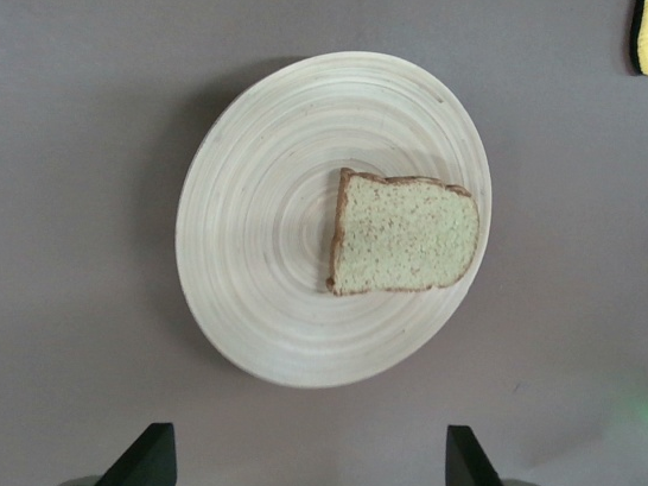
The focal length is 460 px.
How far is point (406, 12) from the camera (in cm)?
39.9
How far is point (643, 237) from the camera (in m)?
0.649
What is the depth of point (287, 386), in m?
0.492
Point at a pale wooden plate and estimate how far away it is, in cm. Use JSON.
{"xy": [266, 238], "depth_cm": 40.7}
